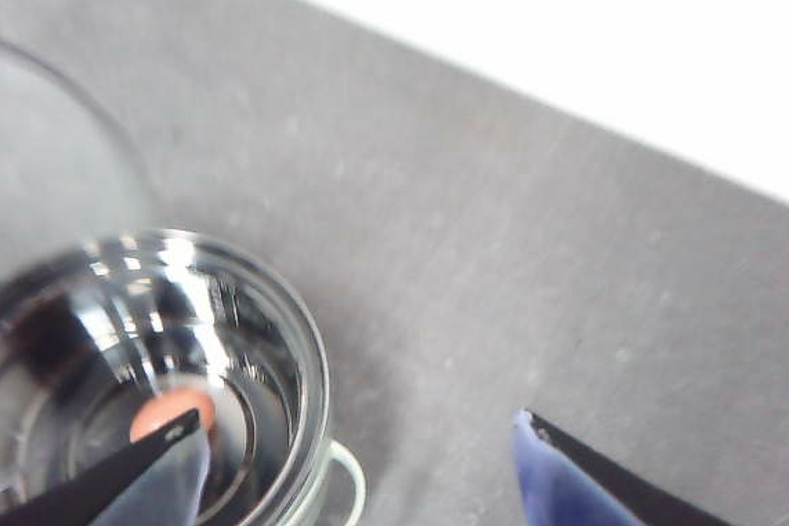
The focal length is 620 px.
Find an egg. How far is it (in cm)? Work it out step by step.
Pixel: (162, 409)
Endpoints: (134, 417), (213, 406)
Size in the image = √((213 − 134)² + (417 − 406)²) = 80 px
Physical size ≈ 5.7 cm
Distance from the camera = focal length × physical size ÷ size in the image = 620 × 5.7 ÷ 80 = 44.2 cm
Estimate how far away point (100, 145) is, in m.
0.65
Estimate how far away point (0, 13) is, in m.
0.75
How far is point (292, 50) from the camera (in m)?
0.75
